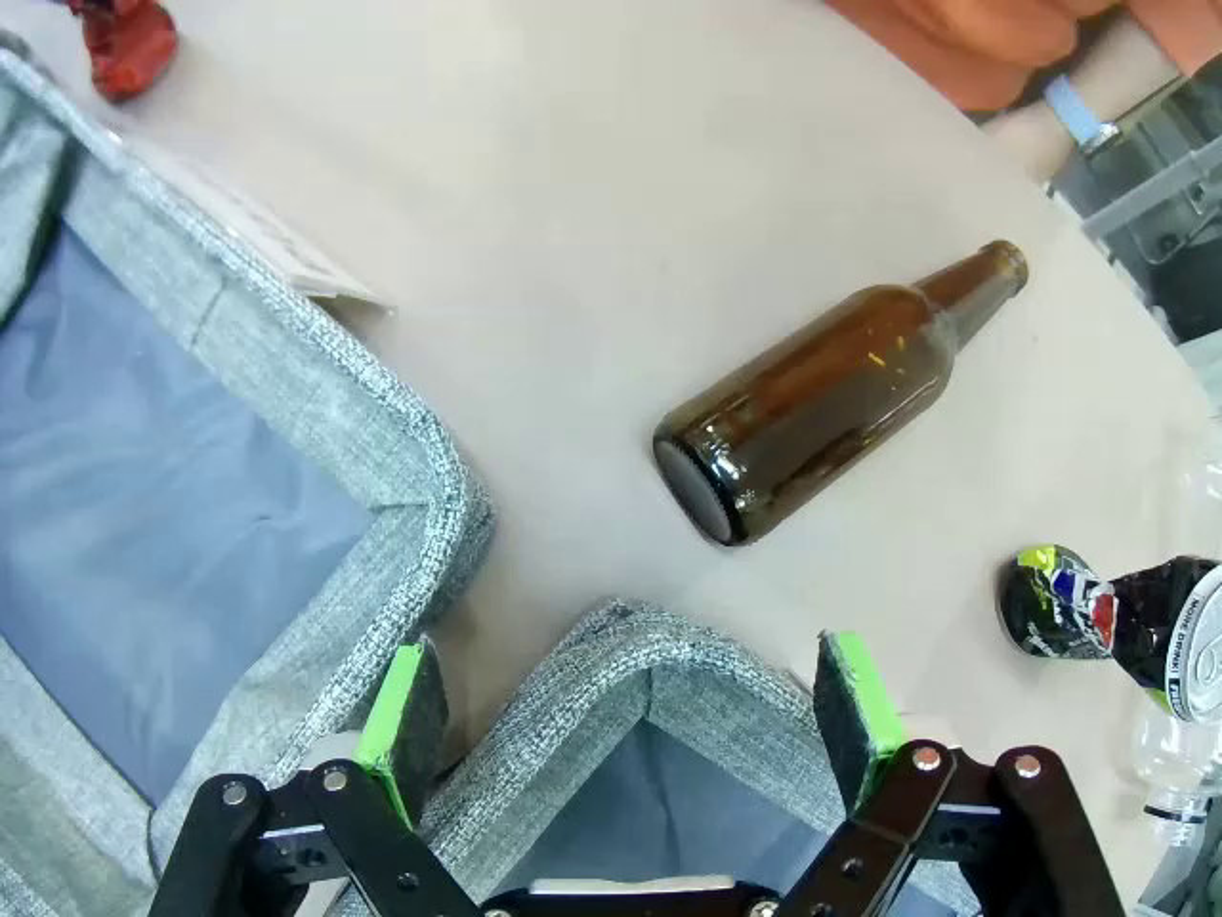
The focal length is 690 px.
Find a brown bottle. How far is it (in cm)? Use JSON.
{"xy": [757, 444], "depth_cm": 22.6}
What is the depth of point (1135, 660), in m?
0.19
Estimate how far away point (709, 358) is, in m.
0.28
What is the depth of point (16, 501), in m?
0.22
